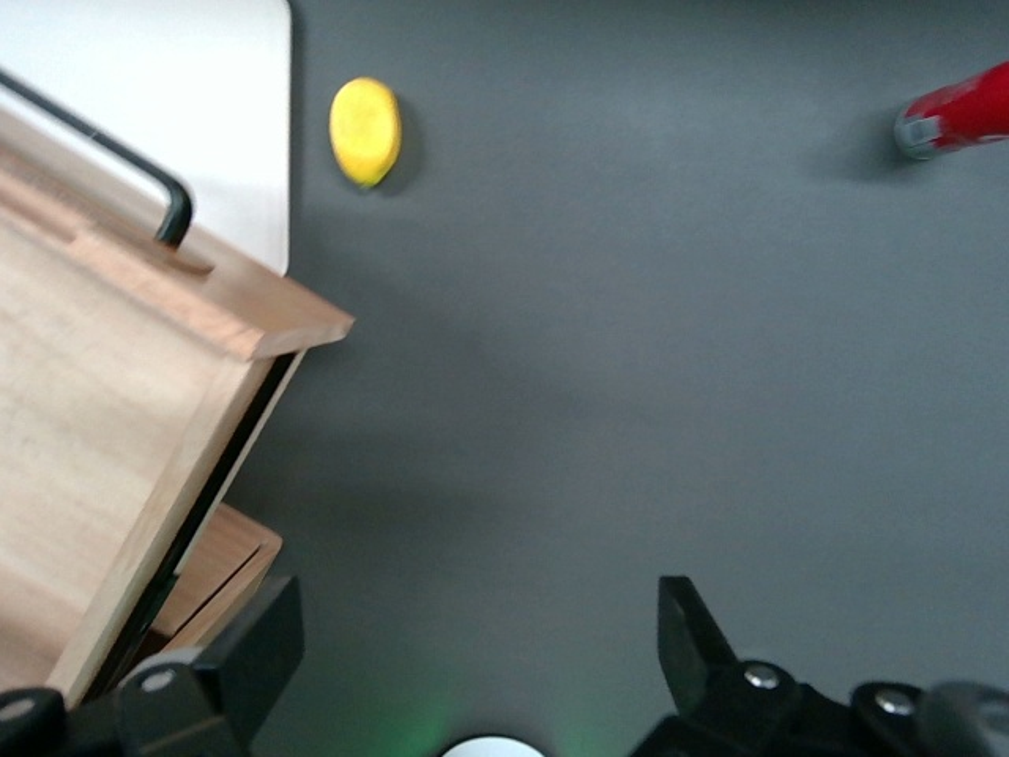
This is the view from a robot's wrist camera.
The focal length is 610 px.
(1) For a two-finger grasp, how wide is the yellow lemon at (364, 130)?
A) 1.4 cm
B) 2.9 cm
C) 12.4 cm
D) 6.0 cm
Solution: D) 6.0 cm
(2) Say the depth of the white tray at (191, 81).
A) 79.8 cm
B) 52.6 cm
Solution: B) 52.6 cm
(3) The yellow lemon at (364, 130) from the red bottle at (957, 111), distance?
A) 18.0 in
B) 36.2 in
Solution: A) 18.0 in
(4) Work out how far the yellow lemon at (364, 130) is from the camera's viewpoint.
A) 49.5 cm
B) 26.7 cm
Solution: A) 49.5 cm
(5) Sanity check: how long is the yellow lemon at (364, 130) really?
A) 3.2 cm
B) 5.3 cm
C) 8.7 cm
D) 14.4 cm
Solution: C) 8.7 cm
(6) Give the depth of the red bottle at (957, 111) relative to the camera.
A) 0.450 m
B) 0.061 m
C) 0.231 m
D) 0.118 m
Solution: A) 0.450 m
